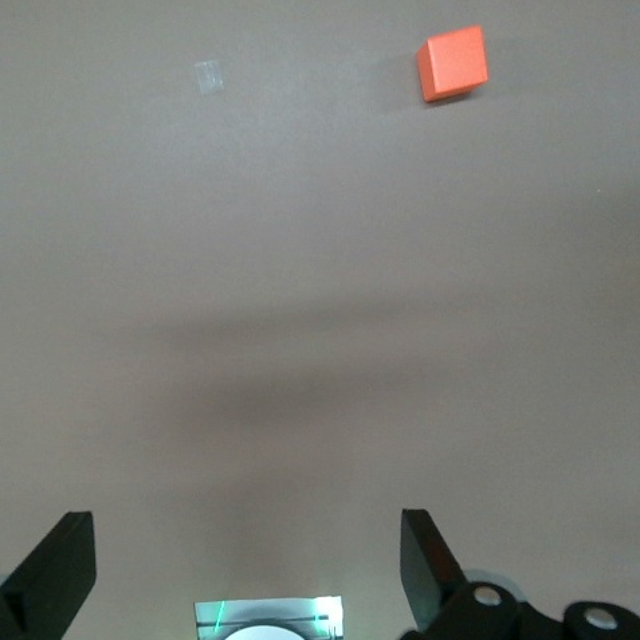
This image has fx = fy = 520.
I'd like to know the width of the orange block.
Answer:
2.4 inches
